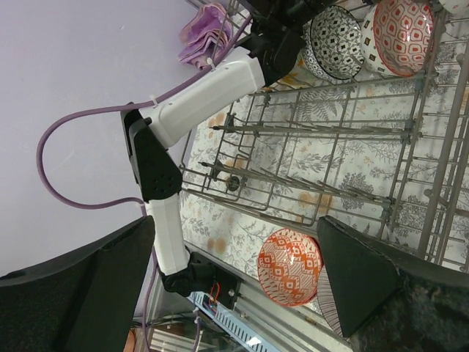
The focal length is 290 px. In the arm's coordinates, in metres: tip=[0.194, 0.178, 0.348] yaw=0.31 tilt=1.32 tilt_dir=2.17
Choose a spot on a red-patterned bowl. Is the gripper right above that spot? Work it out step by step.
Red-patterned bowl: pixel (289, 260)
Where the gripper would land: (437, 250)
Error right in the image ≈ -0.190 m
Error up in the image ≈ -0.007 m
Image right, in the arm's axes = (cos(yaw), sin(yaw)) = (cos(0.31), sin(0.31)) = (0.952, 0.305)
Image up, in the arm's axes = (-sin(yaw), cos(yaw)) = (-0.305, 0.952)
Move = error right * image right + error up * image up = -0.190 * (0.952, 0.305) + (-0.007) * (-0.305, 0.952) = (-0.179, -0.065) m
New position = tip + move = (0.194, 0.178) + (-0.179, -0.065) = (0.015, 0.113) m
Distance to move = sqrt((-0.179)^2 + (-0.065)^2) = 0.190 m
Lined up (within 0.02 m)? 0.190 >= 0.02, so no
